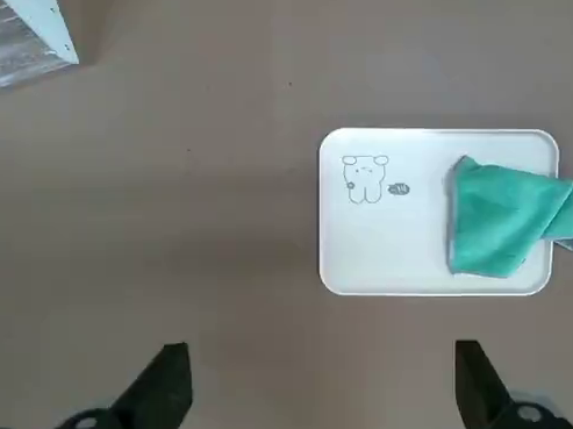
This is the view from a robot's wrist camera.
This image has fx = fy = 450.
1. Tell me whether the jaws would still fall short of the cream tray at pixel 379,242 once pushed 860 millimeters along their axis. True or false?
false
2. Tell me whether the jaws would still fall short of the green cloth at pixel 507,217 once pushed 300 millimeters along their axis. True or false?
true
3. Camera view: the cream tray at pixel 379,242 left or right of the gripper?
right
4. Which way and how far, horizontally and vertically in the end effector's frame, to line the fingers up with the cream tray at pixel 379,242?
44 millimeters to the right, 70 millimeters down
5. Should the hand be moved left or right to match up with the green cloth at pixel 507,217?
right
